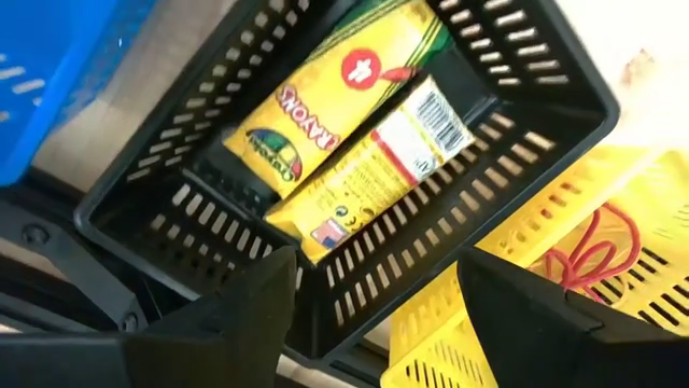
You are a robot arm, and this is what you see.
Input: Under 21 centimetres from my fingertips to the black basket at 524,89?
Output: yes
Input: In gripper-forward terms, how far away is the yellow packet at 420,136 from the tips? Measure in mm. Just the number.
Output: 40
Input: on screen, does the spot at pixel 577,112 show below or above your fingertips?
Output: above
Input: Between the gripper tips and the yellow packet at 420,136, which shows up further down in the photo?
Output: the gripper tips
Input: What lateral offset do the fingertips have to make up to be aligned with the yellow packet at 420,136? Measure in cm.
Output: 1.8 to the right
